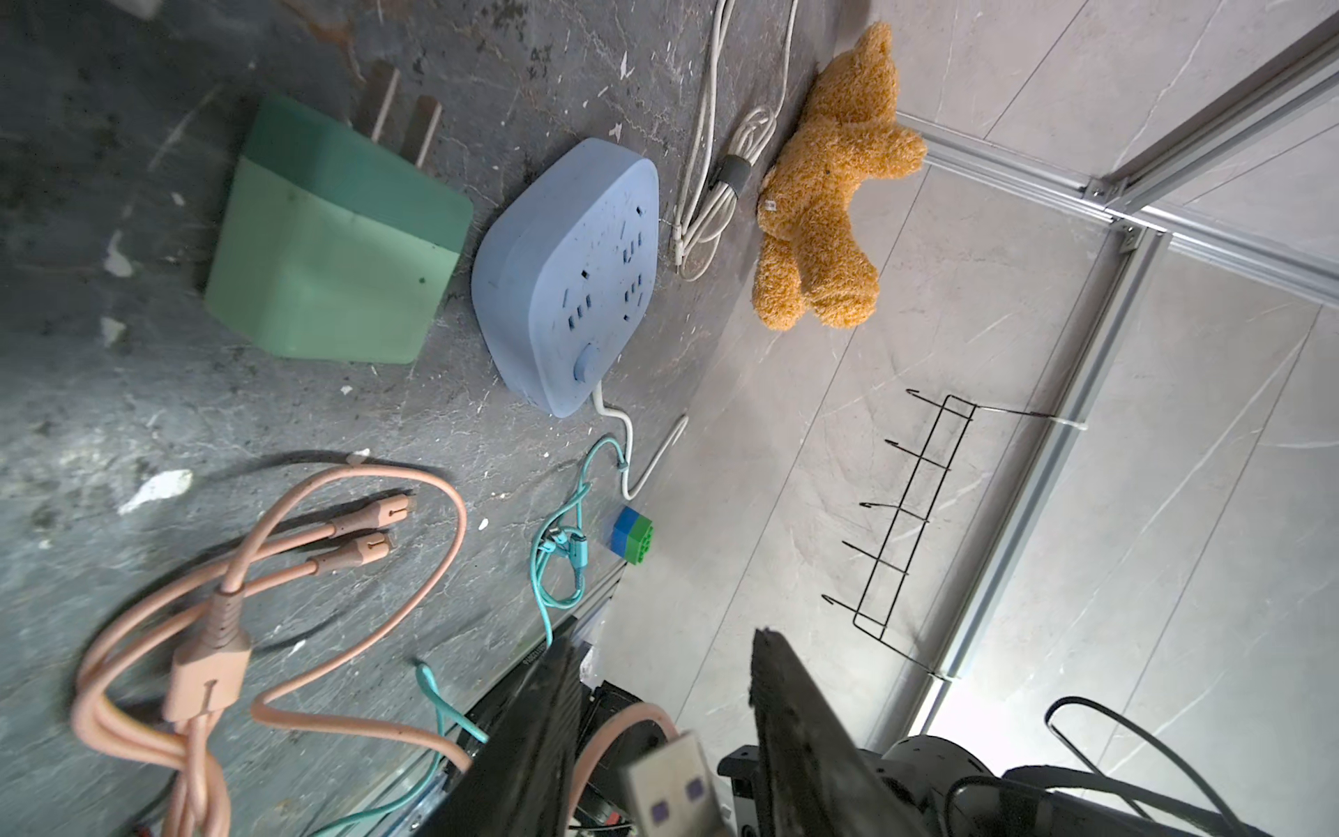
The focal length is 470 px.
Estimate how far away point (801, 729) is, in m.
0.07
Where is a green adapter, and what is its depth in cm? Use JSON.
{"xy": [334, 239], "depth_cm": 9.4}
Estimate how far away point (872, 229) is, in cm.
71.4
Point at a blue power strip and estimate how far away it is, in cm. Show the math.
Location: (572, 267)
Edge pixels: (502, 379), (638, 154)
Size in the image = √((638 - 502)² + (379 - 154)²) = 263 px
Actual size ≈ 10.3 cm
Depth = focal length × actual size / size in the image = 470 × 10.3 / 263 = 18.4 cm
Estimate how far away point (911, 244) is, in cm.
70.1
